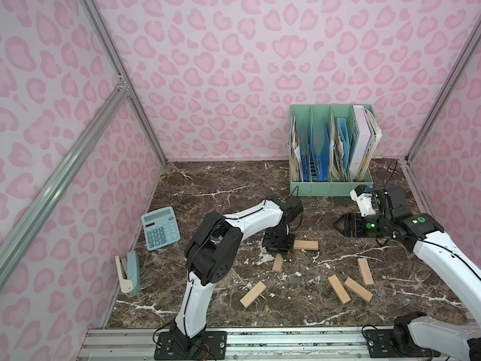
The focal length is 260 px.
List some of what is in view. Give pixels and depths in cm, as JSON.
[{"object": "wooden block right upright", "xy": [365, 271], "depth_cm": 88.4}, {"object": "wooden block", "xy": [337, 284], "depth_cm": 85.3}, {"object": "wooden block slanted right", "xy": [352, 284], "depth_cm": 85.2}, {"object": "clear sleeve printed paper", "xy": [297, 113], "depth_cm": 106.6}, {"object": "white thick binder", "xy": [360, 165], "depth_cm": 106.3}, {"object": "teal desk calculator", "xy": [160, 228], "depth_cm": 98.2}]
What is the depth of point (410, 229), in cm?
54.7
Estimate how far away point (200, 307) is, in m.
0.602
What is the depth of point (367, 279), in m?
0.867
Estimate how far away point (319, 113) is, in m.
1.066
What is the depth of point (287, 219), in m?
0.730
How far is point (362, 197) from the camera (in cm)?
73.9
